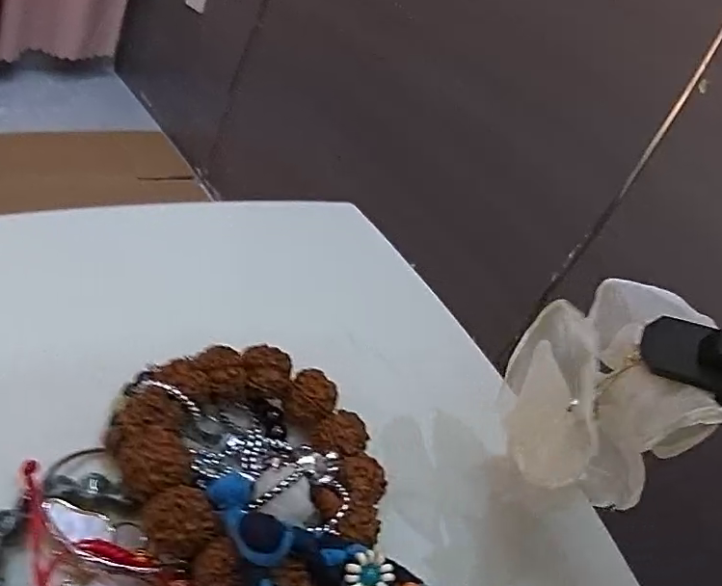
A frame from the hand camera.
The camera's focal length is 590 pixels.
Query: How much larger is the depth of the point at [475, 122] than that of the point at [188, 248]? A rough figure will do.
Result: 45cm
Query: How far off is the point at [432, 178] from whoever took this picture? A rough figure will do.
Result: 76cm
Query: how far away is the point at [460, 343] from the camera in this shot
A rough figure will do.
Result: 29cm
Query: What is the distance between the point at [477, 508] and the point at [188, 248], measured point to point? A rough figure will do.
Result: 16cm
